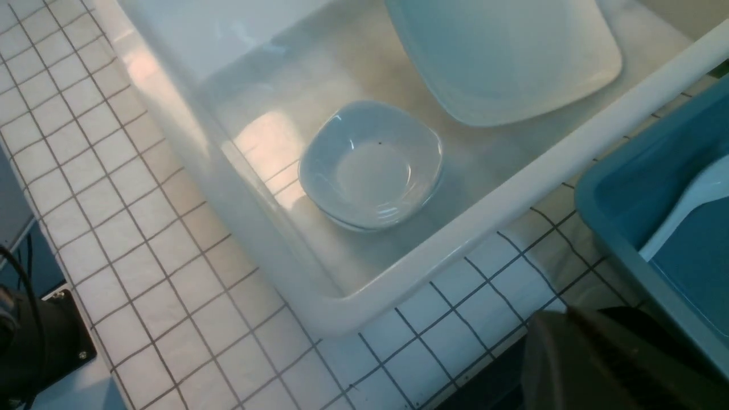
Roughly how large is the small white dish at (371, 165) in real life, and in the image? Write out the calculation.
True size ≈ 12.8 cm
Edges: (335, 221), (408, 114)
Size in pixels = sqrt((408 - 335)^2 + (221 - 114)^2) = 130 px
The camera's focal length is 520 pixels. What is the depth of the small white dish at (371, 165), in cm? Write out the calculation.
Distance from the camera = focal length * true size / size in pixels = 520 * 12.8 / 130 = 51.2 cm
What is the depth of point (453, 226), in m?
0.338
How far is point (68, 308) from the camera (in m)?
0.501
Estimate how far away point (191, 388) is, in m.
0.456
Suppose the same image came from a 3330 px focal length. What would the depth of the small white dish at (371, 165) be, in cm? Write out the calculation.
Distance from the camera = focal length * true size / size in pixels = 3330 * 12.8 / 130 = 327.9 cm
